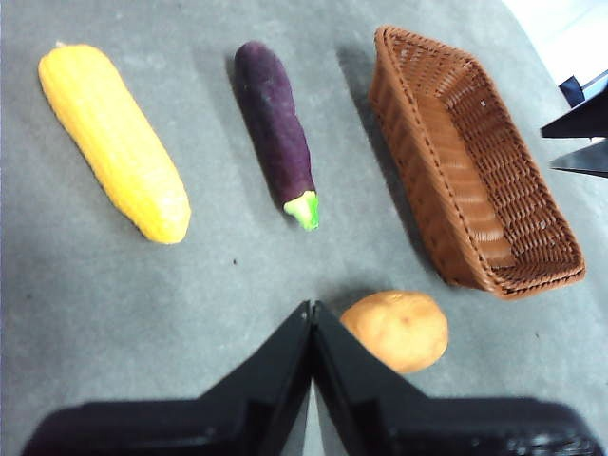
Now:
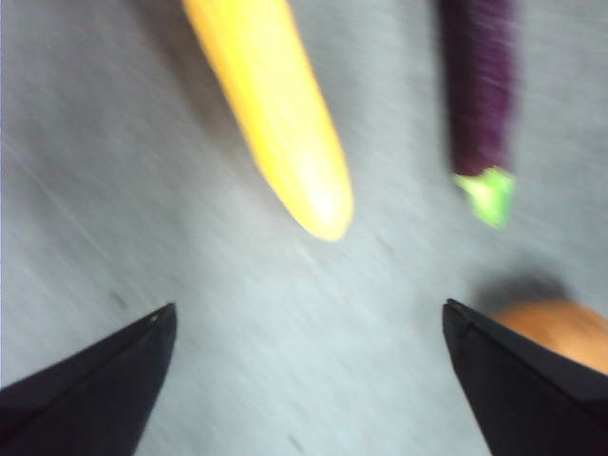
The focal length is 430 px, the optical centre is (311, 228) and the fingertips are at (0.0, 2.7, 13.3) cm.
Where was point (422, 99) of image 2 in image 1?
[244, 159]
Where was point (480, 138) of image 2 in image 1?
[290, 173]
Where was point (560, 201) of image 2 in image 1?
[365, 229]
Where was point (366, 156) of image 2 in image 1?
[209, 197]
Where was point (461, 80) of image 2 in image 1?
[267, 140]
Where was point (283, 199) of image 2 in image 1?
[131, 211]
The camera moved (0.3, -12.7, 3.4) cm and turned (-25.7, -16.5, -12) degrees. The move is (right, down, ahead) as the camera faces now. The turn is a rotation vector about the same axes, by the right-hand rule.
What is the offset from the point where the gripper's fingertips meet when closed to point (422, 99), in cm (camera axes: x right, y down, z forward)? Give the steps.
In image 1: (244, 159)
Lens distortion: small
Without the rotation = (244, 159) rotated by (25.7, 16.5, 12) degrees = (412, -73)
Shift in y = -73 − 99 = -172 px
Pixels from centre = -73 − 228 = -301 px
Depth = (focal length × move down − pixels from centre × move ahead) ÷ shift = (430 × (-12.7) − (-301) × 3.4) ÷ (-172) = (-5461 − (-1023.4)) ÷ (-172) = -4437.6 ÷ (-172) = 25.8 cm
Right of the camera = (x − centre x) × depth ÷ focal length = (422 − 311) × 25.8 ÷ 430 = 6.7 cm
Down from the camera = (y − centre y) × depth ÷ focal length = (99 − 228) × 25.8 ÷ 430 = -7.7 cm
Offset = (right, down, depth) − fingertips = (6.7, -7.7, 25.8) − (0.0, 2.7, 13.3) = (6.7, -10.4, 12.5) cm
If I closed now, would that point be between the fingertips? no
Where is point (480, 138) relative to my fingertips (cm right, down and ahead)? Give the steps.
In image 1: (290, 173)
Lens distortion: small
Without the rotation = (290, 173) rotated by (25.7, 16.5, 12) degrees = (464, -47)
Shift in y = -47 − 138 = -185 px
Pixels from centre = -47 − 228 = -275 px
Depth = (focal length × move down − pixels from centre × move ahead) ÷ shift = (430 × (-12.7) − (-275) × 3.4) ÷ (-185) = (-5461 − (-935)) ÷ (-185) = -4526 ÷ (-185) = 24.5 cm
Right of the camera = (x − centre x) × depth ÷ focal length = (480 − 311) × 24.5 ÷ 430 = 9.6 cm
Down from the camera = (y − centre y) × depth ÷ focal length = (138 − 228) × 24.5 ÷ 430 = -5.1 cm
Offset = (right, down, depth) − fingertips = (9.6, -5.1, 24.5) − (0.0, 2.7, 13.3) = (9.6, -7.8, 11.2) cm
If I closed now, would that point be between the fingertips? no
